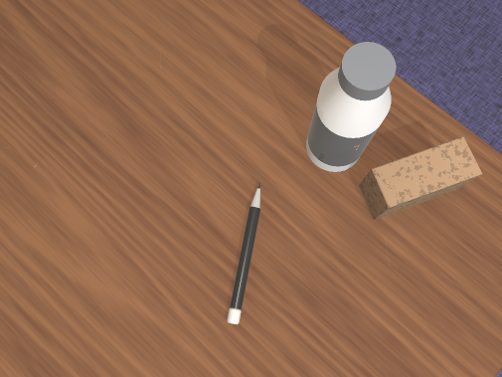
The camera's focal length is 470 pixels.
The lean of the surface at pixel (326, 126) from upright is 0 deg.
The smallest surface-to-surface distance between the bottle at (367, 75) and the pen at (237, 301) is 46 mm.
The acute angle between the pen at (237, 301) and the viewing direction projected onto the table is 16 deg.
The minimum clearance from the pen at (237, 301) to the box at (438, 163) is 78 mm.
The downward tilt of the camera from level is 75 deg.
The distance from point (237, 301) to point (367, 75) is 186 mm.
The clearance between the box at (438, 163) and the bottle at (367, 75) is 16 mm.
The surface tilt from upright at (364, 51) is 90 deg.
